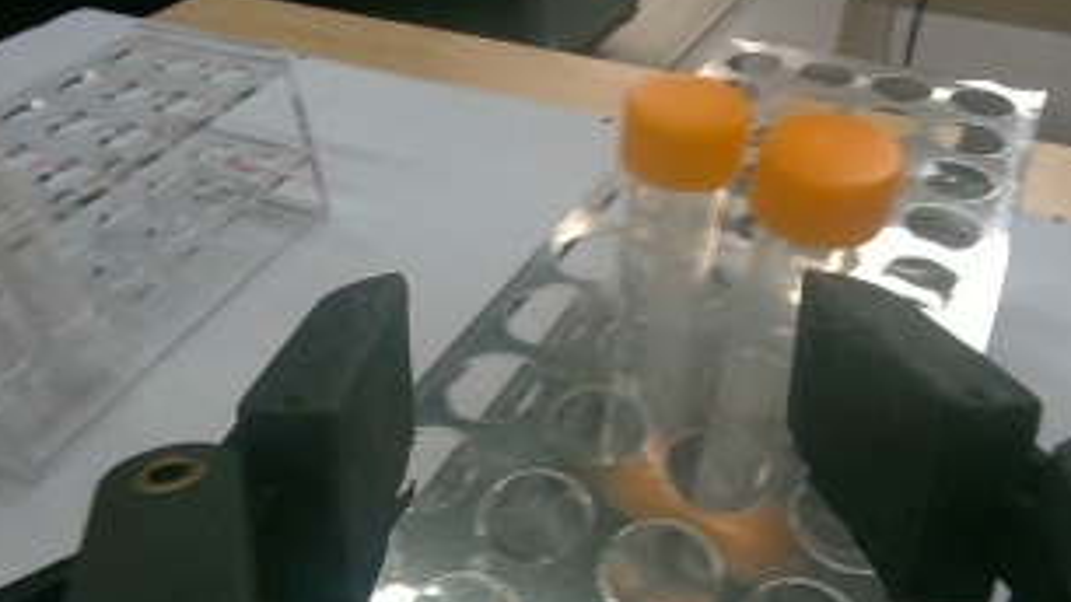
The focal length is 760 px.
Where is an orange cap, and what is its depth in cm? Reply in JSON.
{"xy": [687, 113], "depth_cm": 12.0}
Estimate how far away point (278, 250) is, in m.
0.311
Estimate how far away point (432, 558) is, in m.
0.128
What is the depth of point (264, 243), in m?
0.314
